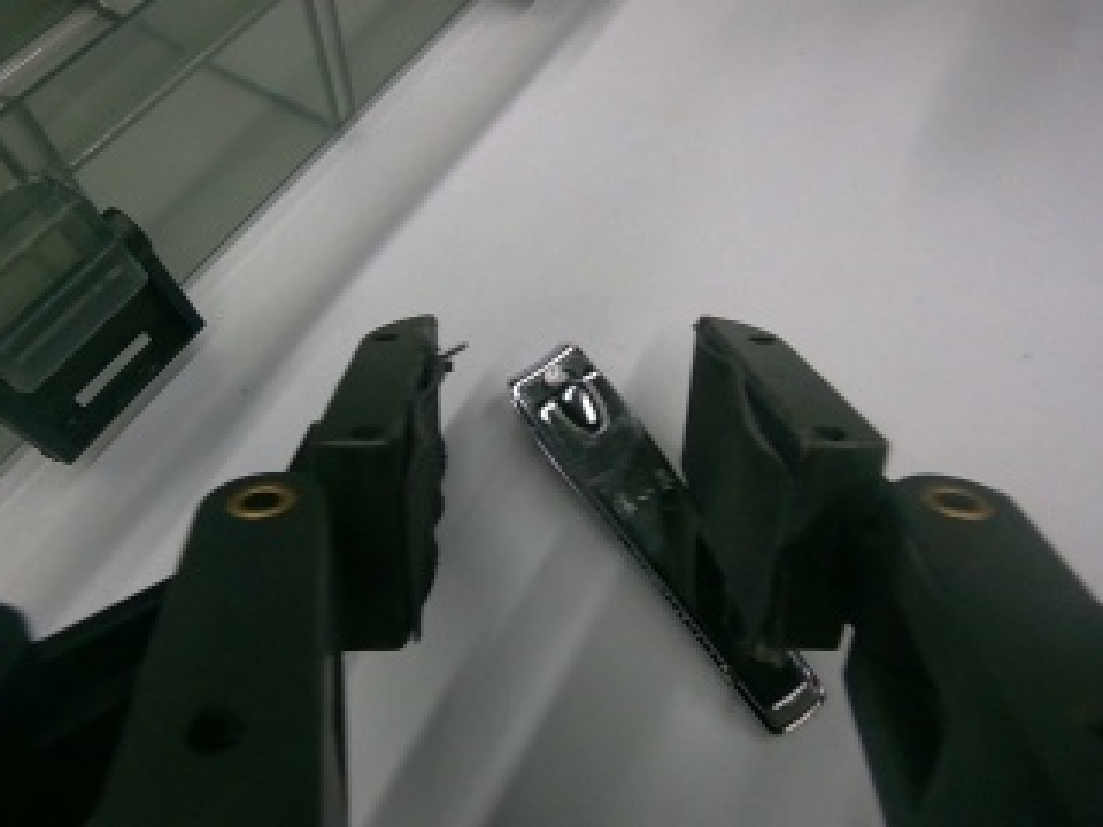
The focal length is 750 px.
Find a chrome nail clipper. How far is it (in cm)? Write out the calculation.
Pixel: (660, 518)
Edges: (536, 362), (802, 718)
Size in the image = sqrt((802 - 536)^2 + (718 - 362)^2) = 444 px
Physical size: about 5.8 cm
Depth = focal length * physical size / size in the image = 750 * 5.8 / 444 = 9.8 cm
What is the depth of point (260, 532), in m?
0.059
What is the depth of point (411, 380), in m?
0.076
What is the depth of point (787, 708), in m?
0.091
